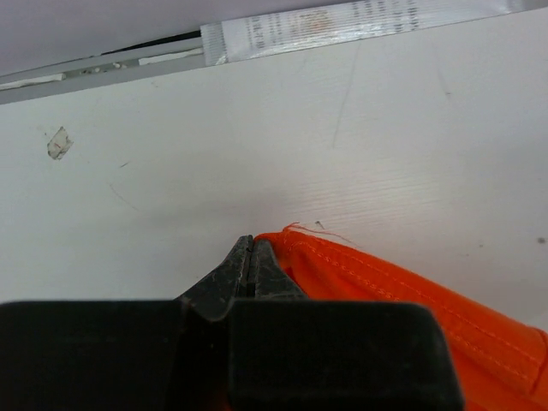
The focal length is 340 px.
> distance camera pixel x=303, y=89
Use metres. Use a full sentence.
Pixel x=303, y=89 has a depth from the camera of 0.322 metres.
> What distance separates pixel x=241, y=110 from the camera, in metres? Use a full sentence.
Measured from the camera, pixel x=241, y=110 is 0.324 metres away.
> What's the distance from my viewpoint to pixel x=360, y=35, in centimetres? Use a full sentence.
Looking through the camera, pixel x=360, y=35 is about 32.9 centimetres away.
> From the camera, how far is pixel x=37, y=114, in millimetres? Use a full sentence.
Pixel x=37, y=114 is at a depth of 332 millimetres.
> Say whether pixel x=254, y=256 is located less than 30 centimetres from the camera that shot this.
Yes.
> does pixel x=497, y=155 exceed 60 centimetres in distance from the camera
No.
